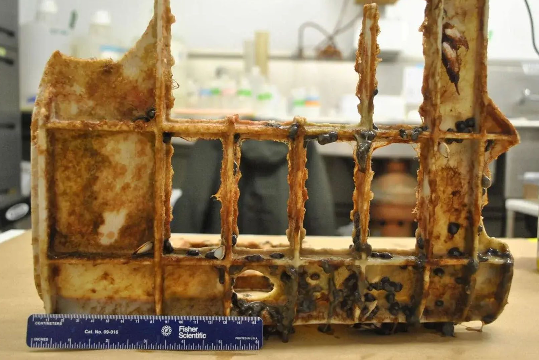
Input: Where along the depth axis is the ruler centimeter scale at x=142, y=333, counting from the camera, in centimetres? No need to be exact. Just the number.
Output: 39
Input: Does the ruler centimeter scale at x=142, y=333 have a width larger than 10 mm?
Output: yep
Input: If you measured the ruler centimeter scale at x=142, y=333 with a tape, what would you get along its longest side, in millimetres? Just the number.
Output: 157
